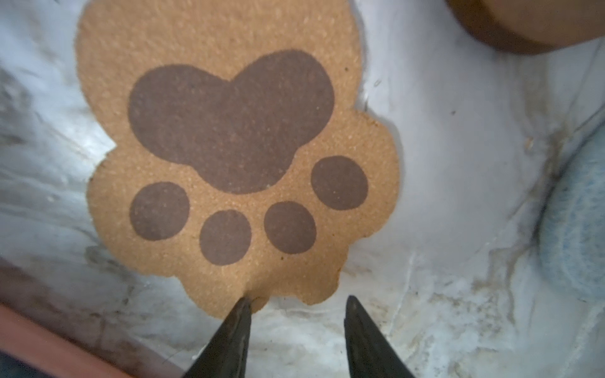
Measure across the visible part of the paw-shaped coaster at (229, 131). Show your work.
Actual span ~ 10.5 cm
Edge pixels: (102, 162), (392, 140)
Span in pixels = sqrt((392 - 102)**2 + (162 - 140)**2) = 291 px
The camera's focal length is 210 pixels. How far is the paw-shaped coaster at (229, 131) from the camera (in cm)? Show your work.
Depth = focal length * actual span / span in pixels = 210 * 10.5 / 291 = 7.6 cm
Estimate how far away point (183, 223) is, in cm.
8.1
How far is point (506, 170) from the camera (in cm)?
9.7
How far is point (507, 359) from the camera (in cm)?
13.9
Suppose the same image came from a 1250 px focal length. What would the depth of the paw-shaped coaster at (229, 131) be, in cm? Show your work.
Depth = focal length * actual span / span in pixels = 1250 * 10.5 / 291 = 45.1 cm
